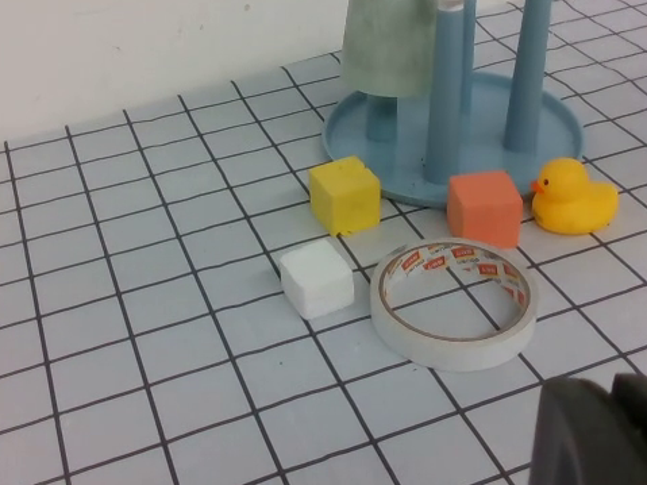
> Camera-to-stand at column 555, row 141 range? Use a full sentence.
The depth of the stand at column 555, row 141 is 56.3 centimeters.
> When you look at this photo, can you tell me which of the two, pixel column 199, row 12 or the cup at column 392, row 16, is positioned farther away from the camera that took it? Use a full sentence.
Of pixel column 199, row 12 and the cup at column 392, row 16, the one sitting further away is pixel column 199, row 12.
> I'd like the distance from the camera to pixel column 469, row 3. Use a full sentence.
The distance from the camera to pixel column 469, row 3 comes out to 46.6 centimeters.
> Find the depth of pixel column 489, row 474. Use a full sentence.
The distance from the camera to pixel column 489, row 474 is 35.9 centimeters.
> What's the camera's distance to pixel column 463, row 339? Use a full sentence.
Measured from the camera, pixel column 463, row 339 is 40.3 centimeters away.
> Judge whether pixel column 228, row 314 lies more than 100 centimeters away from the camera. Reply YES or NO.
NO
